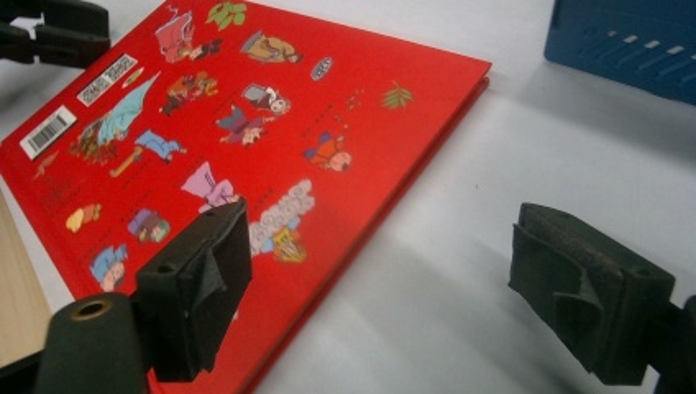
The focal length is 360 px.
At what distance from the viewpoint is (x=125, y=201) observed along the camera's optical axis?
174 millimetres

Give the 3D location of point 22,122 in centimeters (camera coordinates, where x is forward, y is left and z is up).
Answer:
(25.1, 23.0, 5.3)

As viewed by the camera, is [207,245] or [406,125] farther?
[406,125]

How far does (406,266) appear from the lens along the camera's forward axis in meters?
0.123

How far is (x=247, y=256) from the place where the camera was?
0.092 m

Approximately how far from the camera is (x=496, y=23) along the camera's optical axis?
6.57 inches

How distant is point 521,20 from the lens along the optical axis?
6.44 inches

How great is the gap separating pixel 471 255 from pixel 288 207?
2.84 inches

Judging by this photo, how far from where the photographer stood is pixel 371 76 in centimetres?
16.6

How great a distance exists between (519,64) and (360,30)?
3.17 inches

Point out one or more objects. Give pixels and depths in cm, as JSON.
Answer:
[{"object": "barcode", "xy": [48, 130], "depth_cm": 22.7}]

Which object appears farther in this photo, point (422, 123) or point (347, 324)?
point (422, 123)

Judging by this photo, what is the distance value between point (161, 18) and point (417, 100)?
213mm

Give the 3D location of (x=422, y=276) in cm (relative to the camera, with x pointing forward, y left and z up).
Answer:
(12.0, -2.5, -2.7)

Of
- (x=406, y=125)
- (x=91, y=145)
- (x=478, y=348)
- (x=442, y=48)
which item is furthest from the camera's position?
(x=91, y=145)

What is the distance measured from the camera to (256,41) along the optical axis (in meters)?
0.206

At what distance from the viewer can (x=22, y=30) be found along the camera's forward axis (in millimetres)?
220

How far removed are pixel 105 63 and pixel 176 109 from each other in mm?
101
